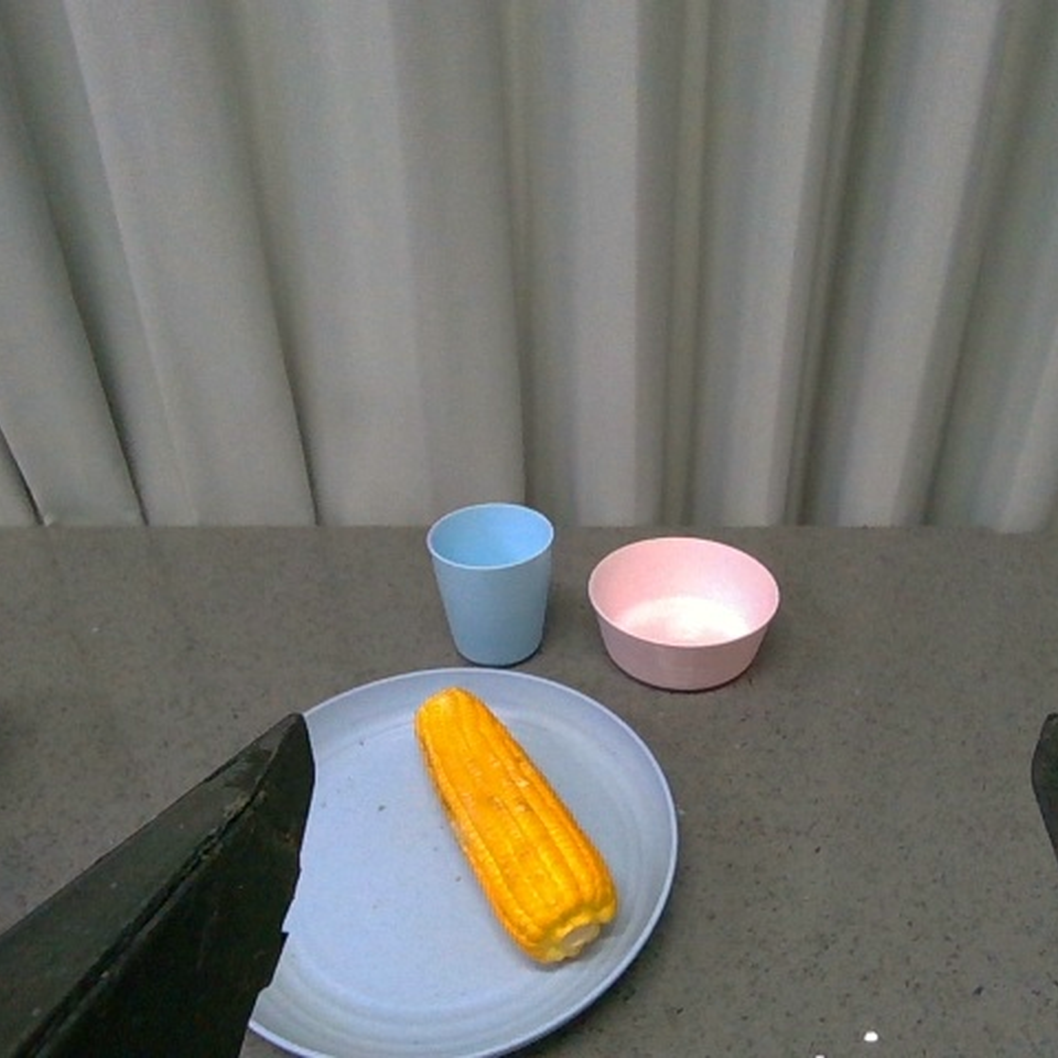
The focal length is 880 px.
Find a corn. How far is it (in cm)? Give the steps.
Pixel: (545, 880)
Edge pixels: (466, 850), (554, 792)
Size in the image = √((554 − 466)² + (850 − 792)²) = 105 px
Actual size ≈ 4.7 cm
Depth = focal length × actual size / size in the image = 880 × 4.7 / 105 = 39.4 cm
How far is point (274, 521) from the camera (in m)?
0.724
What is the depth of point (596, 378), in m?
0.666
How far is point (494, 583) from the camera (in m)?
0.517
